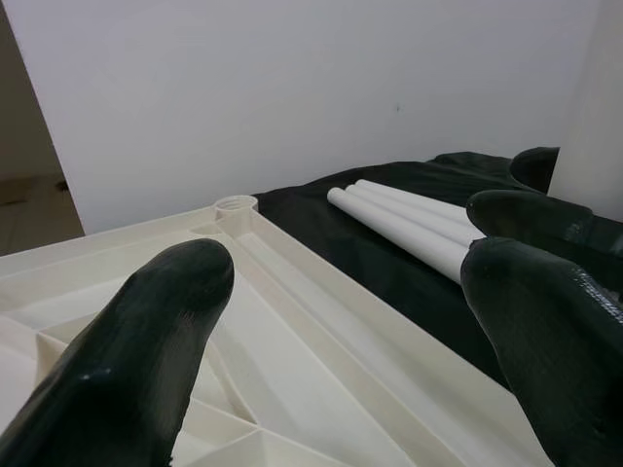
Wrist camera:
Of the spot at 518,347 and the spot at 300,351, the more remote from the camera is the spot at 300,351.
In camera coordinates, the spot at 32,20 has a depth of 39.0 centimeters.
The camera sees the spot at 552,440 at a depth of 7.0 centimeters.
